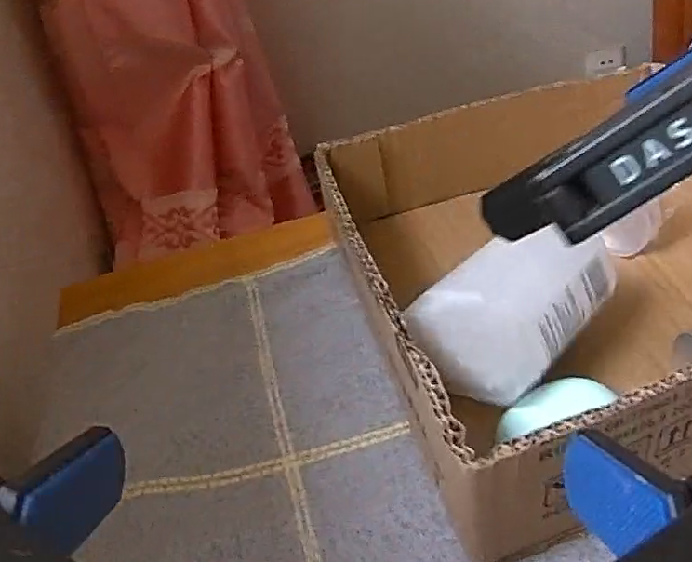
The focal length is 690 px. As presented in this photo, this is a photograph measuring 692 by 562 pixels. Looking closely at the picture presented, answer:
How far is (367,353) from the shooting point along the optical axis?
0.367 metres

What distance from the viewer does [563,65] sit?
3.820 ft

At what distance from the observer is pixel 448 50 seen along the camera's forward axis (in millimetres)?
1106

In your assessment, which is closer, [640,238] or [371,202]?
[640,238]

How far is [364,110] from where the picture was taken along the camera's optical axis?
1137 millimetres

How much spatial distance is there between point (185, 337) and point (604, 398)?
0.237 m

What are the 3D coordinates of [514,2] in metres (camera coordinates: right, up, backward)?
(0.284, 0.468, -1.077)

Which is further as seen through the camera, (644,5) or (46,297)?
(644,5)

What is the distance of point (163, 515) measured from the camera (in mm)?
299

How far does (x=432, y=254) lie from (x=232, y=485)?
0.176 meters

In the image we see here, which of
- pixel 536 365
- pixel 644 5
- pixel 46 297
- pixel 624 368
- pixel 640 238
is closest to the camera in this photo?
pixel 536 365

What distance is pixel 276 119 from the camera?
0.911 meters

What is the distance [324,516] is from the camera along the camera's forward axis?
0.290 m

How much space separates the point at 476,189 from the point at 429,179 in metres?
0.036

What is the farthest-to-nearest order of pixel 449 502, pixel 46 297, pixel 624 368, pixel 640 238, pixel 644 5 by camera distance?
pixel 644 5, pixel 46 297, pixel 640 238, pixel 624 368, pixel 449 502

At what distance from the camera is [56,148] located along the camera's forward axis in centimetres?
69.3

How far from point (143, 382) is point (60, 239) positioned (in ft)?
1.115

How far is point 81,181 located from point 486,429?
2.075 ft

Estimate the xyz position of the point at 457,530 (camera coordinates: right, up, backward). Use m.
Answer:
(0.044, -0.100, -0.263)

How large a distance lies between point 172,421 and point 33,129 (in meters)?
0.424

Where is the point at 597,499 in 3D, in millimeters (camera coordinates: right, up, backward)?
(47, -41, -119)

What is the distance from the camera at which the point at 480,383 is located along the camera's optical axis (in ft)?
0.901

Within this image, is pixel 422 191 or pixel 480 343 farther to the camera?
pixel 422 191
